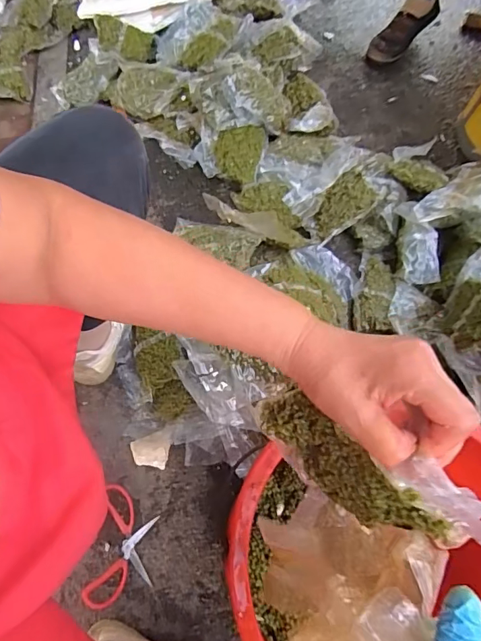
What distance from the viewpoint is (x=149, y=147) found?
104.6cm

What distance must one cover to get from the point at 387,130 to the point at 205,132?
461 millimetres

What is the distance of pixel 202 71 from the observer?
0.990m

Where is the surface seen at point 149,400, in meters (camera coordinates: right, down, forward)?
(-0.168, 0.142, 0.797)

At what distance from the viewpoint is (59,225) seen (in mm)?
290

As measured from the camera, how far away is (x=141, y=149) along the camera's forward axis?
1.713 ft

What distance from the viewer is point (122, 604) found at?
2.282 ft

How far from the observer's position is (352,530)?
1.495 feet

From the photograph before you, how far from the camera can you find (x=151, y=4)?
112.5 cm

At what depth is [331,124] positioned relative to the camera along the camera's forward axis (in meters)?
1.067

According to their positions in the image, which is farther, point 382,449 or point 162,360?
point 162,360

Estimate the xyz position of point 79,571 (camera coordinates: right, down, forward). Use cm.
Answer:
(-26.6, 40.8, 69.9)

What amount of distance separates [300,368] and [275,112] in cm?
80.1

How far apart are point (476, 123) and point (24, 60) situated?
3.503 feet

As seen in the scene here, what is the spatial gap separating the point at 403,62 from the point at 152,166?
71.8cm

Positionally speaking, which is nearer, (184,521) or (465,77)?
(184,521)

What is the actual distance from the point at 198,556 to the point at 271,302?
593mm

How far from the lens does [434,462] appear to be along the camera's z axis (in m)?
0.304

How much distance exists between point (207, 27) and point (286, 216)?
1.539 ft

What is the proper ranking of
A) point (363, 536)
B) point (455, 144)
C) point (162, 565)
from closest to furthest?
1. point (363, 536)
2. point (162, 565)
3. point (455, 144)

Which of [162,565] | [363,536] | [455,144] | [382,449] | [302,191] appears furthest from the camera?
[455,144]

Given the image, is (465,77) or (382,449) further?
(465,77)

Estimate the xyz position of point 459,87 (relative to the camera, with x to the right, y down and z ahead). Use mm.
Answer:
(515, -571, 1275)
